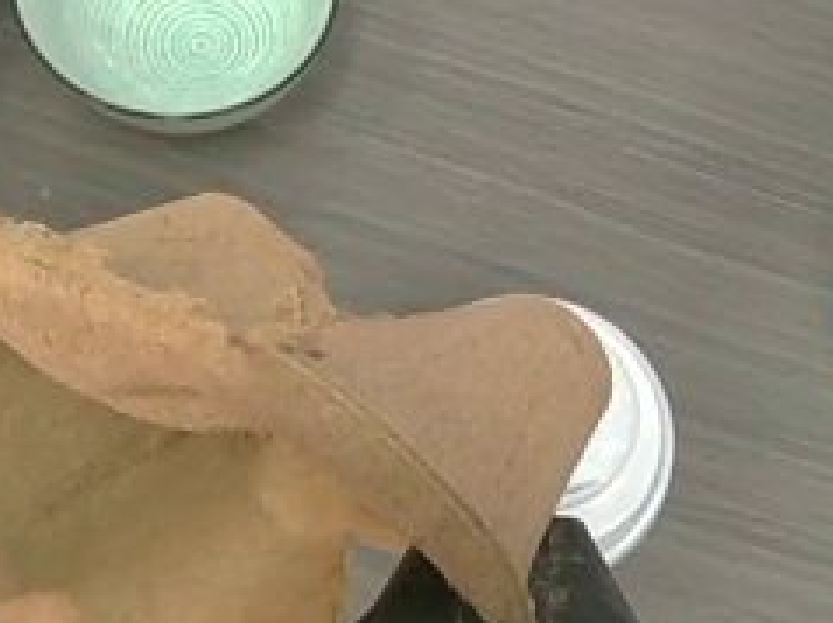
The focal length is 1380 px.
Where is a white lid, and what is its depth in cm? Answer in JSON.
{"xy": [617, 488], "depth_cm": 40.0}
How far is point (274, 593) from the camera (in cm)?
17.5
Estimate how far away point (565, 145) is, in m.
0.544
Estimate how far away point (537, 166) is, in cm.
54.0
